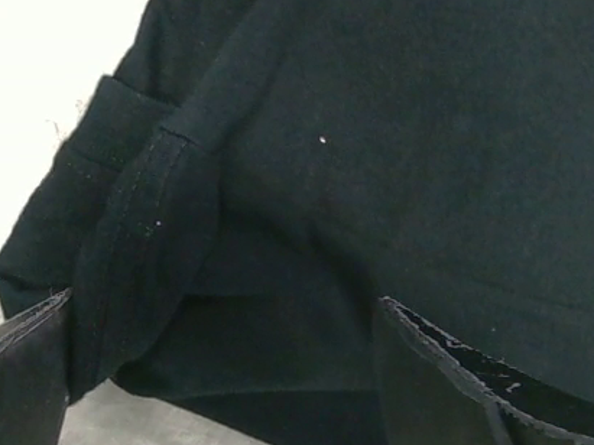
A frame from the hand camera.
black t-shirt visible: Yes
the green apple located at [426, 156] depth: Not visible
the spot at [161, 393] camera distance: 0.17 m
